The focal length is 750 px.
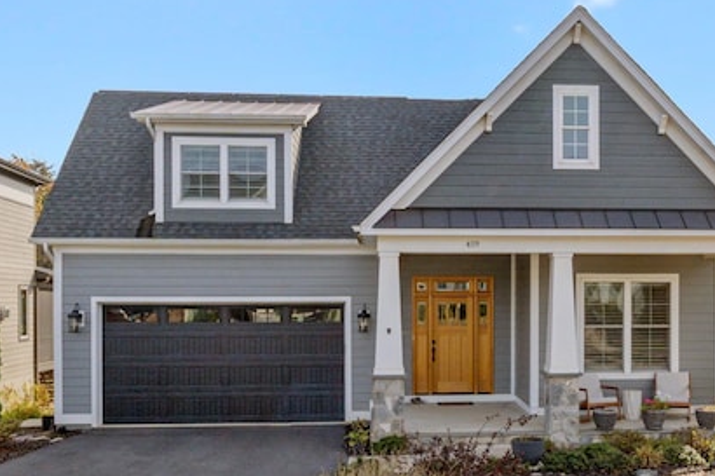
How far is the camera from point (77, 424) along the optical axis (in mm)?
13855

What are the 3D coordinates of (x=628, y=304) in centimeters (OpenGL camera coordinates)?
(484, -119, -1313)

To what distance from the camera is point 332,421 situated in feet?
45.7

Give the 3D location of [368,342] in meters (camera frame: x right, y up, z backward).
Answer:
(0.22, -1.92, -13.92)

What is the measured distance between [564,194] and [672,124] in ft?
7.10

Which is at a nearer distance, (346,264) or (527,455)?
(527,455)

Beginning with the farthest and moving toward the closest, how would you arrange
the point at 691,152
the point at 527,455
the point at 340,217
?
the point at 340,217 > the point at 691,152 > the point at 527,455

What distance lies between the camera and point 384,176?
15192 mm

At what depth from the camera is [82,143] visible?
1587 centimetres

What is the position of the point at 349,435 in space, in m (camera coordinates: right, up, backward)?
(-0.11, -3.16, -12.21)

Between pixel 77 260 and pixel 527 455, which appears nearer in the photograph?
pixel 527 455

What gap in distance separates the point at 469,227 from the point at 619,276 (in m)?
3.60

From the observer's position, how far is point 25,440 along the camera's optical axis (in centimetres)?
1295

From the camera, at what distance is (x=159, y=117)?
13.9 meters

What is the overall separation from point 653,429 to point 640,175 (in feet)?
13.3

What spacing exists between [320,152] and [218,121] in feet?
8.03

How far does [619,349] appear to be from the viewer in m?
13.1

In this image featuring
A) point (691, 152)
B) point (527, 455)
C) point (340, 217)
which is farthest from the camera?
point (340, 217)

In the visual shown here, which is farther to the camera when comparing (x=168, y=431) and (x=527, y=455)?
(x=168, y=431)

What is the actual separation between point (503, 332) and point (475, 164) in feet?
12.4

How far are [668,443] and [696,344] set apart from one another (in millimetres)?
3361

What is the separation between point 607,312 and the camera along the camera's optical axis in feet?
43.1

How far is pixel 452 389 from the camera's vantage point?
1430 centimetres
